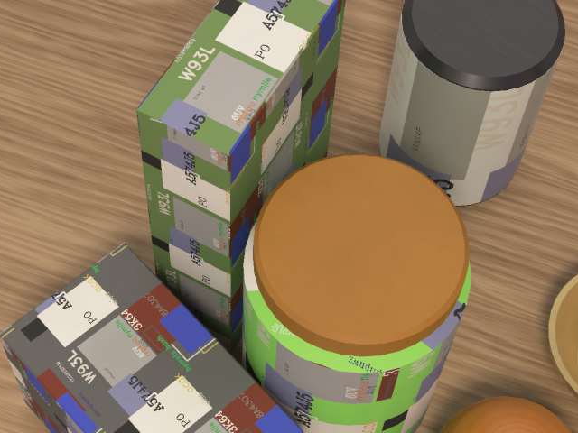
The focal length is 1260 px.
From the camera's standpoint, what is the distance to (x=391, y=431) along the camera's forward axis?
1.756 ft

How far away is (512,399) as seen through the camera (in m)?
0.536

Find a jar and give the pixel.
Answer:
[354, 294]

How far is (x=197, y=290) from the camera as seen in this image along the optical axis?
0.554 meters

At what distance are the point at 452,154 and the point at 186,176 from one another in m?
0.169

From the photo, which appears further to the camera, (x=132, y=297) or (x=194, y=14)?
(x=194, y=14)

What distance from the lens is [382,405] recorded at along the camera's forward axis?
19.68 inches

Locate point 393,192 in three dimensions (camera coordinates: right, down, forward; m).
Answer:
(0.040, -0.009, 0.481)

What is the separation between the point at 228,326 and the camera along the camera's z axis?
0.568 meters

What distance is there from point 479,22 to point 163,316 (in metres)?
0.191

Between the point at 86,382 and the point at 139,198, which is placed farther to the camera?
the point at 139,198

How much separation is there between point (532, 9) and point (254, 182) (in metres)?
0.165

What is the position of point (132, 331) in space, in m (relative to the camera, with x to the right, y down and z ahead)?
(-0.064, 0.047, 0.515)

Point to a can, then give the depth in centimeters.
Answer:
(469, 89), 54.8 centimeters

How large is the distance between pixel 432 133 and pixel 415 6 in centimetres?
6.1

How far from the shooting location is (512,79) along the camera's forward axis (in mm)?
546

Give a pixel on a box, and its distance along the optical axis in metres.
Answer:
[233,141], 0.444 metres

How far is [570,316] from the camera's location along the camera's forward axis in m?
0.597

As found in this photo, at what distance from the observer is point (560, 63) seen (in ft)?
2.253

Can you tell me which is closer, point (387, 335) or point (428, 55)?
point (387, 335)
